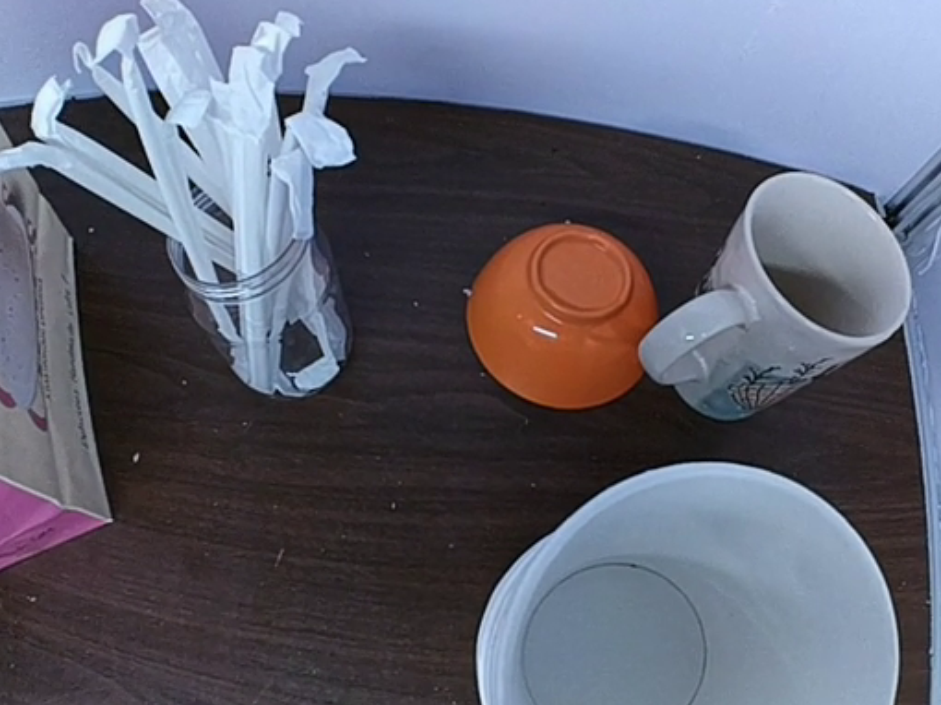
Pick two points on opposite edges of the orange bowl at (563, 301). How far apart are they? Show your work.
Actual size ≈ 10.3 cm
Edges: (537, 403), (585, 227)
Size in the image = √((585 − 537)² + (403 − 227)²) = 182 px
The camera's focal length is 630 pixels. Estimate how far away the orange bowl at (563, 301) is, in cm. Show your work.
Depth = focal length × actual size / size in the image = 630 × 10.3 / 182 = 35.7 cm
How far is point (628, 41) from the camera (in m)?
0.376
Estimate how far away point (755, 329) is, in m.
0.273
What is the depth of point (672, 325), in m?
0.262
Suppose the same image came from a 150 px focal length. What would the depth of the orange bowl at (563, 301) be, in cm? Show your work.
Depth = focal length × actual size / size in the image = 150 × 10.3 / 182 = 8.5 cm
